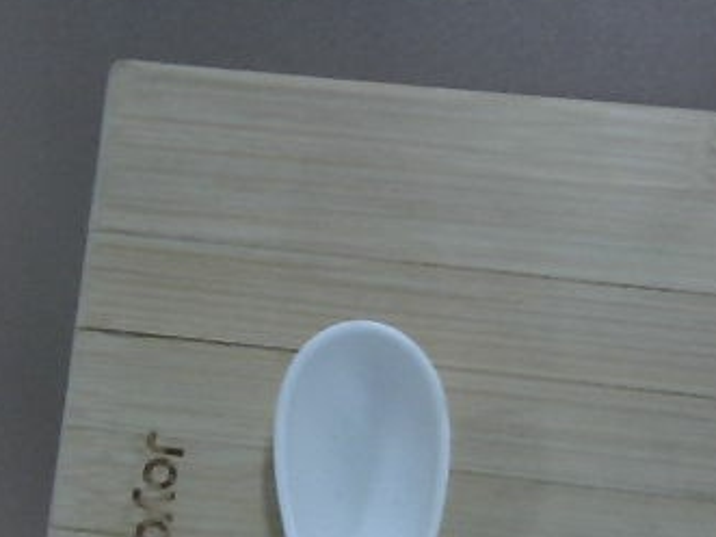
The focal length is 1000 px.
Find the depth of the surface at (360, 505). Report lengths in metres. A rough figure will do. 0.20 metres from the camera.
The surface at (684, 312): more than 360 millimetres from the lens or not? no
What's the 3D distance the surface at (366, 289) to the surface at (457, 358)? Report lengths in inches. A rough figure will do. Estimated: 1 inch.
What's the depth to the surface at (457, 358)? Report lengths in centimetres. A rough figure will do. The surface at (457, 358) sits about 22 centimetres away.
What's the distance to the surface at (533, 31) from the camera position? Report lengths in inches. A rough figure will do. Somewhere near 10 inches.
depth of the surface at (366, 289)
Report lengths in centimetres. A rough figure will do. Its depth is about 22 centimetres.
